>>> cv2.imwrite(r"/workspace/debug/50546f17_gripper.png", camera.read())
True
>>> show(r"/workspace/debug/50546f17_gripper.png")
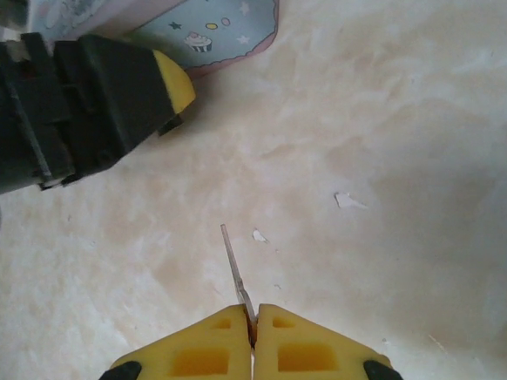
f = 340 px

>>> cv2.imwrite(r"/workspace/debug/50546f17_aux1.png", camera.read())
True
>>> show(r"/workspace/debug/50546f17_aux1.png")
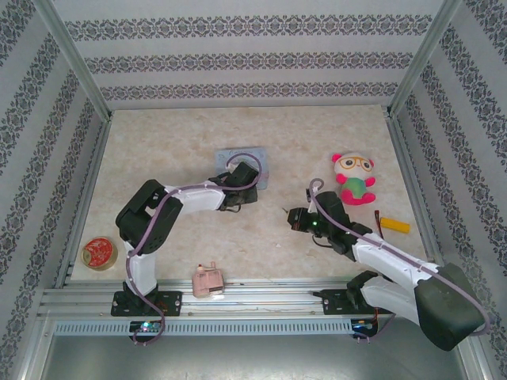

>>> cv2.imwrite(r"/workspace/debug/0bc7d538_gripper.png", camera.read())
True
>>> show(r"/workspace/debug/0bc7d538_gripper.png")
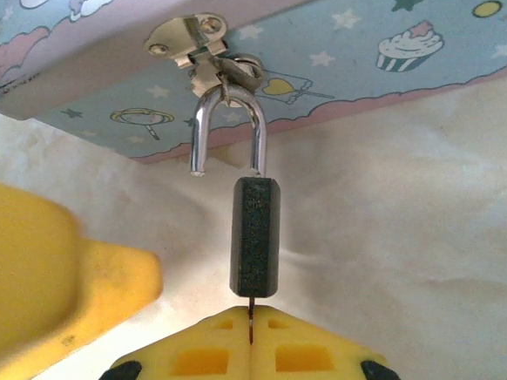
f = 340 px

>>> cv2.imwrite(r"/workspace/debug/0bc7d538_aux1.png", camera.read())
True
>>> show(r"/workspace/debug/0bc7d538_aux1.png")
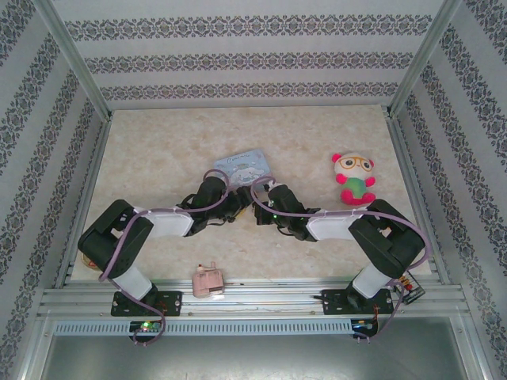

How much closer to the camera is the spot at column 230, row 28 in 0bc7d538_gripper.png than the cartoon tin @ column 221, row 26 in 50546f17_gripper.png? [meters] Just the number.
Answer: 0.109
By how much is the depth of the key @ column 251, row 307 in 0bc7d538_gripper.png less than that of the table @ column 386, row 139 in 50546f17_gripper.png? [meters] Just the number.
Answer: 0.065
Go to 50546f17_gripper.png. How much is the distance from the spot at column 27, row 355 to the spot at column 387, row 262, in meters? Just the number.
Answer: 0.373
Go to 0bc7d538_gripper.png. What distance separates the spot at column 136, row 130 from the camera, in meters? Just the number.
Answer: 0.137
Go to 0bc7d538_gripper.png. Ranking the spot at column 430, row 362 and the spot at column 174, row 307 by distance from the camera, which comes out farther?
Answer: spot at column 174, row 307
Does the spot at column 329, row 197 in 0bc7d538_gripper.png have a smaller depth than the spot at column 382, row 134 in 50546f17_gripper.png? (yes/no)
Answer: yes
